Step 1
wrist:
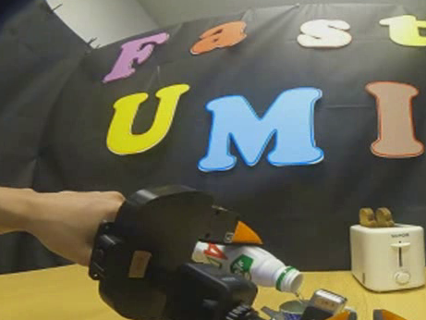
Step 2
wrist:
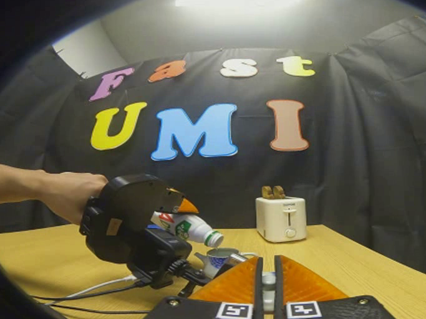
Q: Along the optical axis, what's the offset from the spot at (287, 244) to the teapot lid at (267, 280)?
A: Approximately -15.2 inches.
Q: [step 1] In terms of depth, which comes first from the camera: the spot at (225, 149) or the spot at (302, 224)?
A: That would be the spot at (302, 224).
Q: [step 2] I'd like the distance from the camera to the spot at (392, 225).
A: 15.7 inches.
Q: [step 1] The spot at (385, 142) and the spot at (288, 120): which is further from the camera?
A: The spot at (288, 120) is more distant.
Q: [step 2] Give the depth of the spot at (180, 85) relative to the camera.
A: Depth: 35.5 inches.
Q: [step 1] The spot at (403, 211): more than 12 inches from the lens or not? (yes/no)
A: yes
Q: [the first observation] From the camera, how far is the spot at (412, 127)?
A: Roughly 25.0 inches from the viewpoint.
